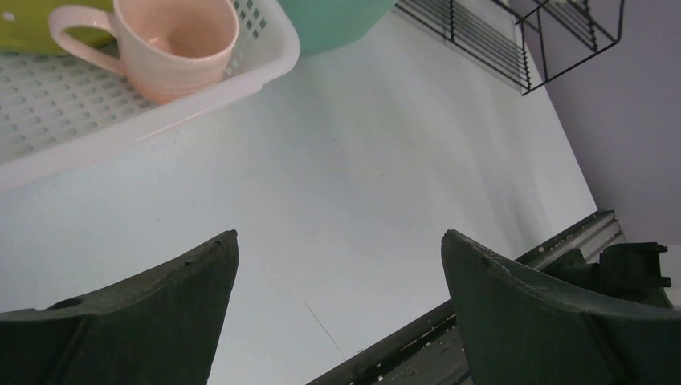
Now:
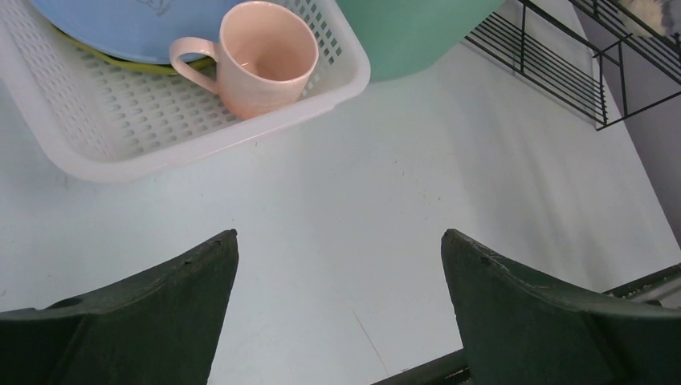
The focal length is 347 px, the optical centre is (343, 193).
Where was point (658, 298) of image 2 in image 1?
[579, 246]
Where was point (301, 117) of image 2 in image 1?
[225, 100]
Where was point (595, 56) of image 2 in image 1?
[517, 23]
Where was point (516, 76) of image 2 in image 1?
[447, 45]
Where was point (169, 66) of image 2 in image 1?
[54, 43]
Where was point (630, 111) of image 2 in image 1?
[550, 75]
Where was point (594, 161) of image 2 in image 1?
[521, 125]
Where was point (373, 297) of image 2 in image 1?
[323, 283]
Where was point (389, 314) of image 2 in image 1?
[340, 297]
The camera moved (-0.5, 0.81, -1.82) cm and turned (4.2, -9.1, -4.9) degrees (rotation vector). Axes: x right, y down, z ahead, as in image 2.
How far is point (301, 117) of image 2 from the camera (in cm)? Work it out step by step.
Match in image 1: (225, 100)
Lens distortion: small
Without the rotation = (225, 100) rotated by (-4.2, 9.1, 4.9) degrees = (292, 123)
Disparity in x = 292 - 301 = -9 px, too small to triangulate
Estimated depth ~ 28.1 cm
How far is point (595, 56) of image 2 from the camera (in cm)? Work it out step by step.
Match in image 1: (517, 23)
Lens distortion: small
Without the rotation = (517, 23) rotated by (-4.2, 9.1, 4.9) degrees = (600, 57)
Disparity in x = 600 - 595 = 5 px, too small to triangulate
Estimated depth ~ 72.8 cm
